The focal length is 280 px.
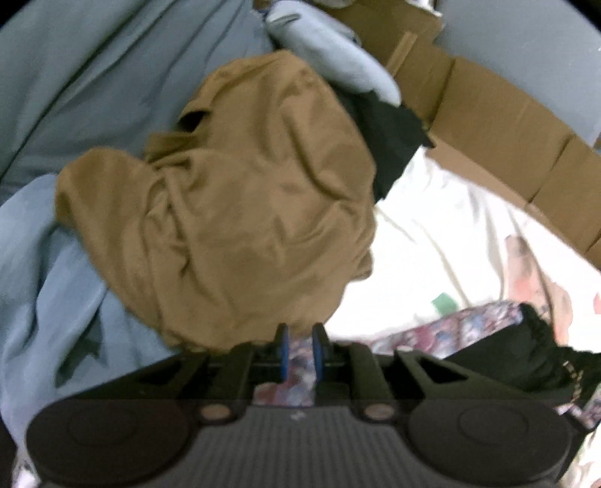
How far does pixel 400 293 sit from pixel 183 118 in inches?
13.54

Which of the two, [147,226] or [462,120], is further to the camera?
[462,120]

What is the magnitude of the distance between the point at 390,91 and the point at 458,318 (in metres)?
0.352

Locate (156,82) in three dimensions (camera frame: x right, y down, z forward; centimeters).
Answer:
(-17.8, -22.4, 26.0)

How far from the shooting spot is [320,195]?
1.093ft

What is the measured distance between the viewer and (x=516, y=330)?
0.275 m

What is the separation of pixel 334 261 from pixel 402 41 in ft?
1.530

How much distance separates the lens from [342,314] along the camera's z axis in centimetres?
30.6

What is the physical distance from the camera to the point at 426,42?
0.362 metres

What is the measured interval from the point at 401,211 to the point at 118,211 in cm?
36.5

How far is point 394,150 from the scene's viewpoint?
1.178 ft

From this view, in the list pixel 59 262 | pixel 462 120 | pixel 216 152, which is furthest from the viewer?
pixel 462 120

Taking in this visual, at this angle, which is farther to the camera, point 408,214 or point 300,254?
point 408,214

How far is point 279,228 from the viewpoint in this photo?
29.8cm

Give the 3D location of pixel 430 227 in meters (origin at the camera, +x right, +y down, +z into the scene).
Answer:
(0.197, -0.050, 0.379)

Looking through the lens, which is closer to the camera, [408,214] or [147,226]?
[147,226]

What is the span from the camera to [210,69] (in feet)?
0.951

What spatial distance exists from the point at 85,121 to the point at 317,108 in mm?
299

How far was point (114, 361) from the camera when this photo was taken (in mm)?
180

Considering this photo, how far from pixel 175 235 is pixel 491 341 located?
0.377 m

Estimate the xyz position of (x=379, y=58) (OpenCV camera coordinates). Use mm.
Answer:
(163, -410, 434)

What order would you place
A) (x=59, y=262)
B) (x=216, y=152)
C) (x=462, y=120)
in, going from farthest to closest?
(x=462, y=120) > (x=216, y=152) > (x=59, y=262)

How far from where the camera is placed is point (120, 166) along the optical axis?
22.8cm
